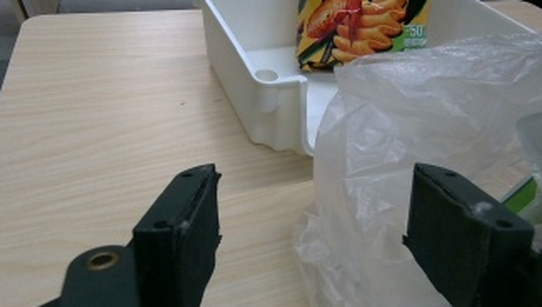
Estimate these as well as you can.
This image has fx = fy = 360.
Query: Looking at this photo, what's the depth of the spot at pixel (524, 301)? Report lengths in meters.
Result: 0.06 meters
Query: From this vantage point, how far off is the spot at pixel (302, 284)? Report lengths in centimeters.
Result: 22 centimeters
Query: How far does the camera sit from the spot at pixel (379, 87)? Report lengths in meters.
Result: 0.17 meters
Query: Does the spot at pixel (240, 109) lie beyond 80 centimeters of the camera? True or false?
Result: false
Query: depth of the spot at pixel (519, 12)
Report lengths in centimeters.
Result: 59 centimeters
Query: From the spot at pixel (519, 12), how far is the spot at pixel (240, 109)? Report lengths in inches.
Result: 22 inches
